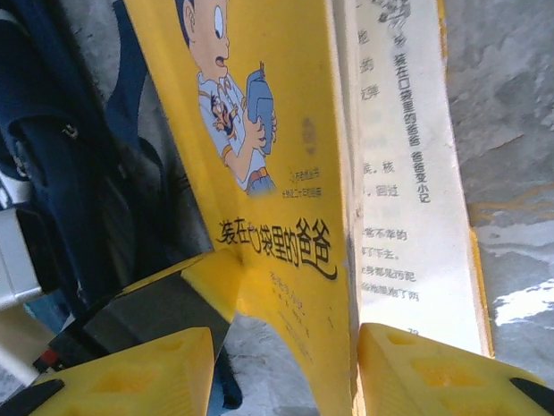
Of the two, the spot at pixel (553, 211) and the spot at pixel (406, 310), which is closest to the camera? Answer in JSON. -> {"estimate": "spot at pixel (553, 211)"}
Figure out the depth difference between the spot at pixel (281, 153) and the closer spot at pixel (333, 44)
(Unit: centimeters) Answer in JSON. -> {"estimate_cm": 3.5}
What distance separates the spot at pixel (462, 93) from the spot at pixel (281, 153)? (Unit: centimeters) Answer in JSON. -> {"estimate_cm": 6.0}
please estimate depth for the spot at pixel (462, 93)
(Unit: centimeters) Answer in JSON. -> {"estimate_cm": 10.8}
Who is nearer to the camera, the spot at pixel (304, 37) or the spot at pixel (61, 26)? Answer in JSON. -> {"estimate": "spot at pixel (304, 37)"}
